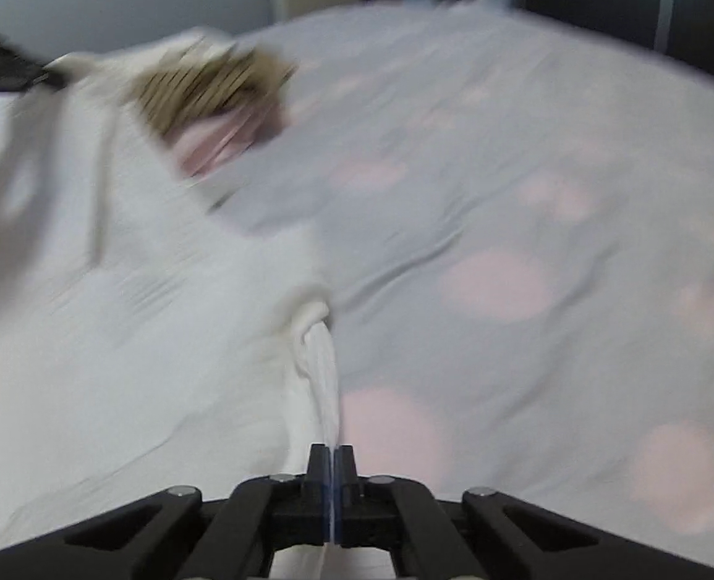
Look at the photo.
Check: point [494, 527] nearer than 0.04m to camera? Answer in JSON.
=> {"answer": false}
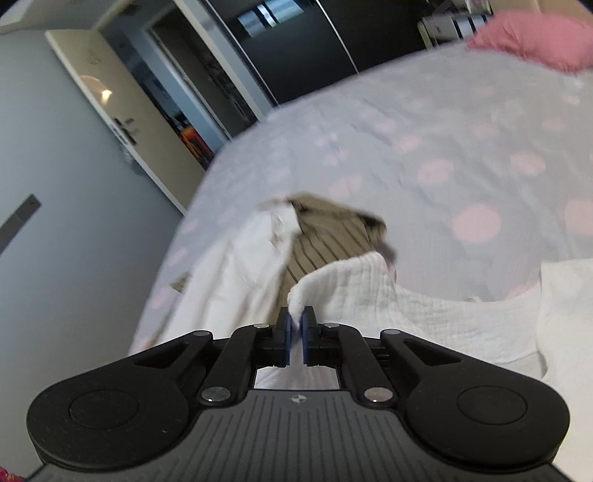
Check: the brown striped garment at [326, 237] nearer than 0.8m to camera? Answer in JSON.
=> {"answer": true}
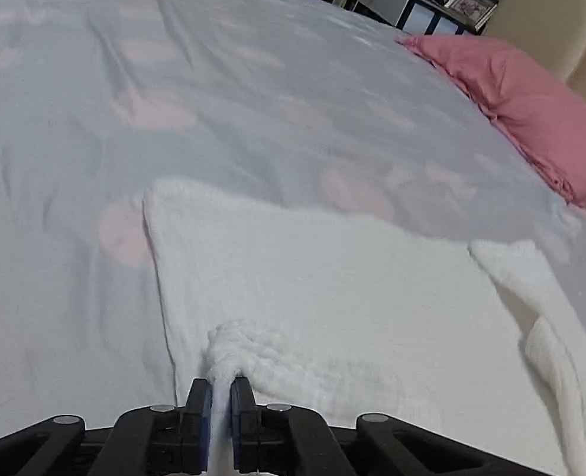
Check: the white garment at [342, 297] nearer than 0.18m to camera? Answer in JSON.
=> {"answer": false}
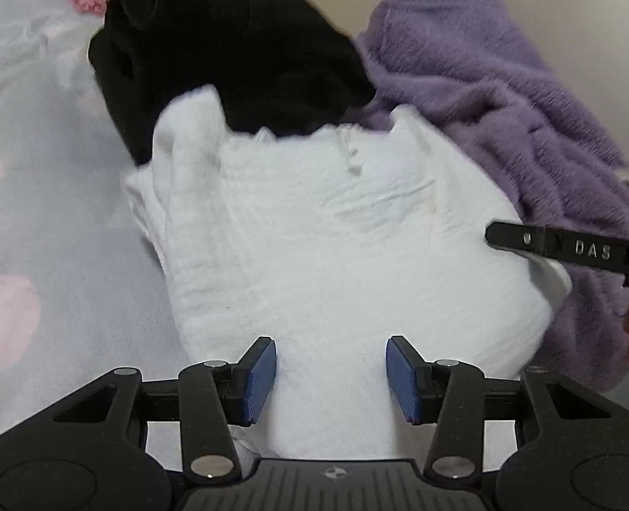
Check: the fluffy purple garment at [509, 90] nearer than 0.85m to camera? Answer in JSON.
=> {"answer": true}
